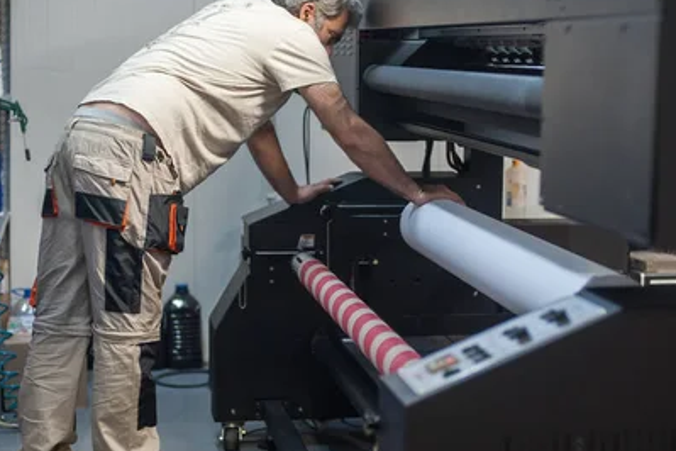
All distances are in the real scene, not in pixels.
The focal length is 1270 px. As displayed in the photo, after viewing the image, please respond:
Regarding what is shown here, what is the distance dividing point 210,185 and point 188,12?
66cm

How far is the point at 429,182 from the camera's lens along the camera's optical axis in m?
3.72

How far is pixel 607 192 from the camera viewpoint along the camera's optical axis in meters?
1.54

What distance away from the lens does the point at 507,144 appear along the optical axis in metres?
2.60

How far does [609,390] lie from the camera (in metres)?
1.56

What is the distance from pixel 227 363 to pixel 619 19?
2.51 meters

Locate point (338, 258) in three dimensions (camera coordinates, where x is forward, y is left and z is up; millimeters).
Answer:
(3742, 0, -97)

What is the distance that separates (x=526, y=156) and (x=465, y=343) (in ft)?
2.92

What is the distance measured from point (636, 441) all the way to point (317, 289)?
1816 mm

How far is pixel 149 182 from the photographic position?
3.23m

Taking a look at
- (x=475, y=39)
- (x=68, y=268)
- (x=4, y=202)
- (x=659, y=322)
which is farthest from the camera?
(x=4, y=202)

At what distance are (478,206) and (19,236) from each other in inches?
78.1

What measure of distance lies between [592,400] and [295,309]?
7.51 ft

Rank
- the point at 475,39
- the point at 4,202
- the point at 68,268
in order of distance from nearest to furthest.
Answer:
the point at 475,39 < the point at 68,268 < the point at 4,202

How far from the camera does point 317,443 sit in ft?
12.9

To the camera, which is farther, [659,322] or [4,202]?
[4,202]

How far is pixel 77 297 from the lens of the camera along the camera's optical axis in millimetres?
3406

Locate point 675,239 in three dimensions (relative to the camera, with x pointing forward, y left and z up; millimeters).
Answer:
(1419, -378, -16)

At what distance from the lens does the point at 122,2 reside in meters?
4.83

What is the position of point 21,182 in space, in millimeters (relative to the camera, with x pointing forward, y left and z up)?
(4841, 1198, 163)

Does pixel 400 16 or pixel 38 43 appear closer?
pixel 400 16

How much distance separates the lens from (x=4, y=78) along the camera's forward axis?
4711 mm

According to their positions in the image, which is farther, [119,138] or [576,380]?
[119,138]
